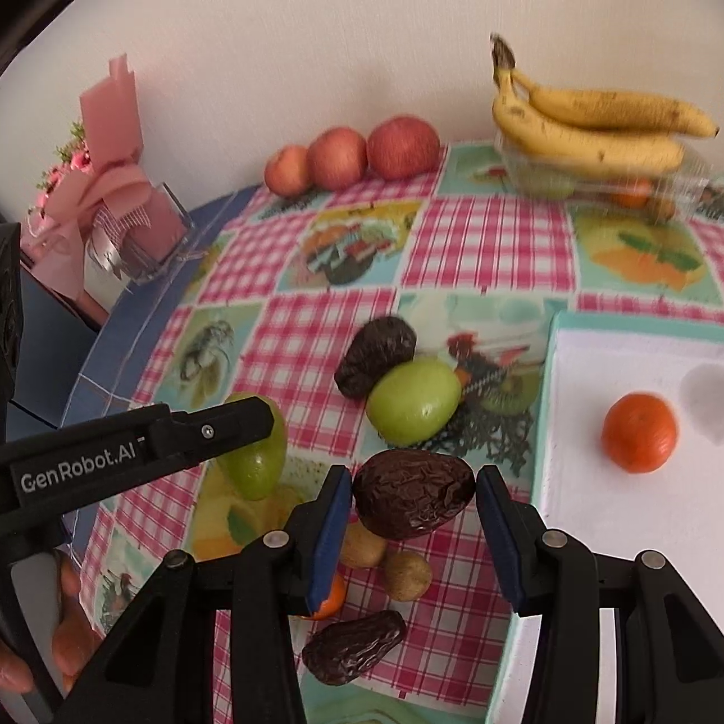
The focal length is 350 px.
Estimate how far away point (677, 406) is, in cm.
15.0
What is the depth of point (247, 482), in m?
0.142
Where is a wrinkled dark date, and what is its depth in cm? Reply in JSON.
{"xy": [345, 650], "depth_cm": 12.3}
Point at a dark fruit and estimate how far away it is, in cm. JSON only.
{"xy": [385, 341], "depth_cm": 18.9}
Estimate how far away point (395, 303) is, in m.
0.235
